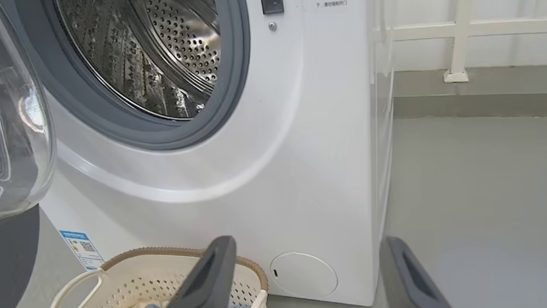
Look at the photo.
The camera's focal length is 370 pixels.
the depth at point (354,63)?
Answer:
35.6 cm
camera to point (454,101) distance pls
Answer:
104.3 cm
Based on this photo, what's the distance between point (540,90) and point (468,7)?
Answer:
30.4 cm
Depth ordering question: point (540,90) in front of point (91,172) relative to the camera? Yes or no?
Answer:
no
